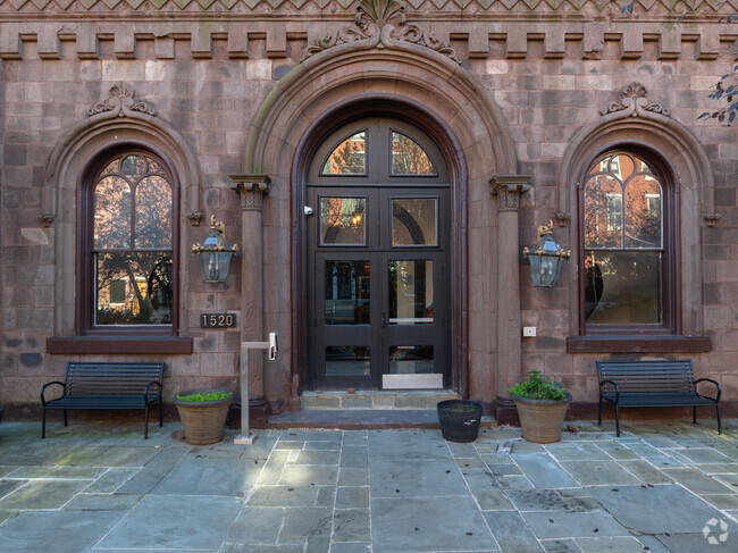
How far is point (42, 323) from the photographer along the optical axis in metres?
6.85

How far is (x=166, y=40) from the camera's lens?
6.82 meters

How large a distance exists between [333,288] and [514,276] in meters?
2.75

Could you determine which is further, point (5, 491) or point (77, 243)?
point (77, 243)

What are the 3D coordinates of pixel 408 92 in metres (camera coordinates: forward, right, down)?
(7.05, 0.60, -2.80)

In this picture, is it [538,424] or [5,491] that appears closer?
[5,491]

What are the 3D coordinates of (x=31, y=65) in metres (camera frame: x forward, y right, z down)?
(6.90, -5.02, -3.14)

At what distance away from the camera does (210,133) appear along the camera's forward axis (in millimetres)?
6859

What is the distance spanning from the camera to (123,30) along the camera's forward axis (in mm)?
6820

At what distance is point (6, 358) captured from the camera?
683 centimetres

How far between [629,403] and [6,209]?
9285 mm

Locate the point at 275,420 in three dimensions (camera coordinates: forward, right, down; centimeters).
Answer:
(650, -131, 202)

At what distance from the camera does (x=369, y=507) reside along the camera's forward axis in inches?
171

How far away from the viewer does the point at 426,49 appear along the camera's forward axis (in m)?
6.76

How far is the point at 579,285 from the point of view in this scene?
7.01 meters

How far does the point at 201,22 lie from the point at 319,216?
3.28 metres

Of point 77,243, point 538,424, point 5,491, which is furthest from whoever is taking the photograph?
point 77,243

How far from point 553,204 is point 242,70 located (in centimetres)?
501

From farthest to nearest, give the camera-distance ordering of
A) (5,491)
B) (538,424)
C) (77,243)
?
(77,243), (538,424), (5,491)

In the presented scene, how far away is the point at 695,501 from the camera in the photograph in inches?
174

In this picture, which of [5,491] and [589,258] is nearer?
[5,491]

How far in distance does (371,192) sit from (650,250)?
14.6 feet

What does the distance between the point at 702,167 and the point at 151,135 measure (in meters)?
8.29
